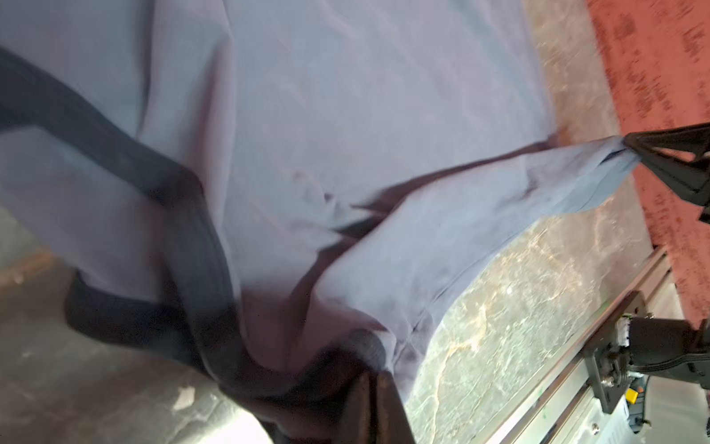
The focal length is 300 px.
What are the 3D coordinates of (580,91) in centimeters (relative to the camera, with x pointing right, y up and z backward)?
(35.3, 19.1, -44.3)

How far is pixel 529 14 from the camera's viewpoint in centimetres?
38.9

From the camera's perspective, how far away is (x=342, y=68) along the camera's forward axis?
205mm

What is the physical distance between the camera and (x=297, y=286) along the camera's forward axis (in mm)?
163

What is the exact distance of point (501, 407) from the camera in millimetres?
241

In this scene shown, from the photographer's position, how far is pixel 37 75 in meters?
0.112

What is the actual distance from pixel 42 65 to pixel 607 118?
0.671m

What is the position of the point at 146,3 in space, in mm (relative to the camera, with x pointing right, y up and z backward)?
(-94, 92, -140)

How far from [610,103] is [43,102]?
71.2 centimetres

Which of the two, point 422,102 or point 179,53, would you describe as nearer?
point 179,53

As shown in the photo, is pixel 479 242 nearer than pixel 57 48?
No

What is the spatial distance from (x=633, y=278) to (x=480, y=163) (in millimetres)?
377

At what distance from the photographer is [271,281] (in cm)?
15.7

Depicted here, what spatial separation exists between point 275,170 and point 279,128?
24 mm

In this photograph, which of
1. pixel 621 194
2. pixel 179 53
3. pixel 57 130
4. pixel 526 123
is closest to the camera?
pixel 57 130

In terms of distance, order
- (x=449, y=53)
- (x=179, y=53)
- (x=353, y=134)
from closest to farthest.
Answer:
1. (x=179, y=53)
2. (x=353, y=134)
3. (x=449, y=53)

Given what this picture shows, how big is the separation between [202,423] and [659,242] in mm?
774

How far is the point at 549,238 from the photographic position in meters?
0.322

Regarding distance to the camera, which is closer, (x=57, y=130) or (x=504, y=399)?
(x=57, y=130)

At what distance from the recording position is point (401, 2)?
0.815 feet

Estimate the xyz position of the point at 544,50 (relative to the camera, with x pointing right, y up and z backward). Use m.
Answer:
(0.265, 0.224, -0.397)

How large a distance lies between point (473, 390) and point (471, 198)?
0.141 metres

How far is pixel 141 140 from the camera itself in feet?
0.420
